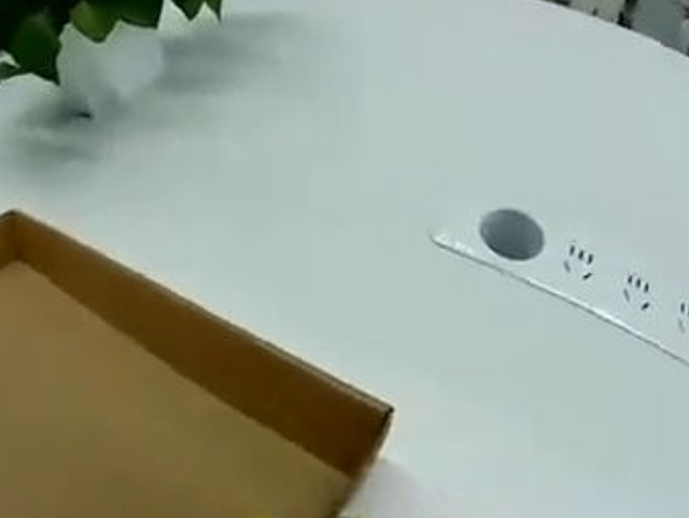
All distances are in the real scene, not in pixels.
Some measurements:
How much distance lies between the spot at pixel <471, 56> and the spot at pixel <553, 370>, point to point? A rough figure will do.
14 in
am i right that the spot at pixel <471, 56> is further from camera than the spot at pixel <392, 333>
yes
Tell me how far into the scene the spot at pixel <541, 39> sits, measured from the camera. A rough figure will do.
18 in
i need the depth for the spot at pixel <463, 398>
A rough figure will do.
7 in
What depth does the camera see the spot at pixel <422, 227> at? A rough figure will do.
10 in
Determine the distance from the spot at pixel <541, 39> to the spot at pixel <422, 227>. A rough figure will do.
15 in
